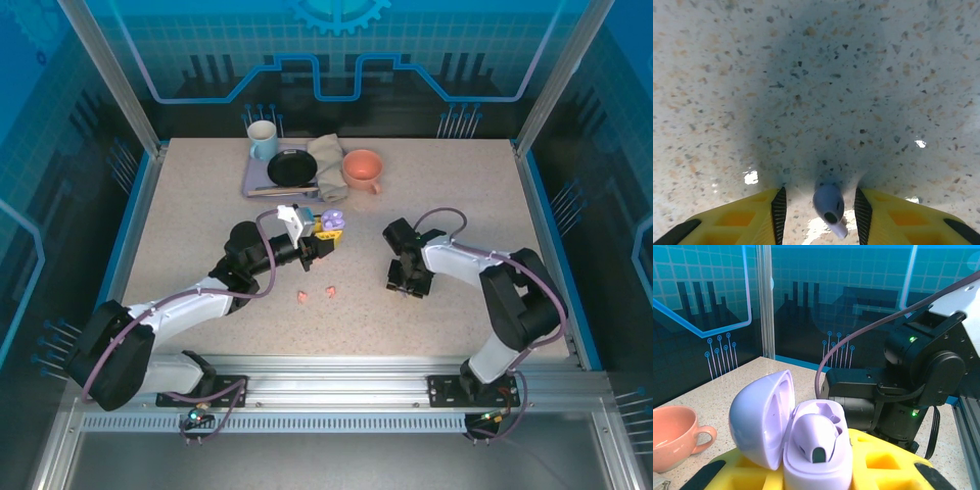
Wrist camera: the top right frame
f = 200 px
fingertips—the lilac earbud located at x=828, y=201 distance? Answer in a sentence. That's about 1.0 centimeters.
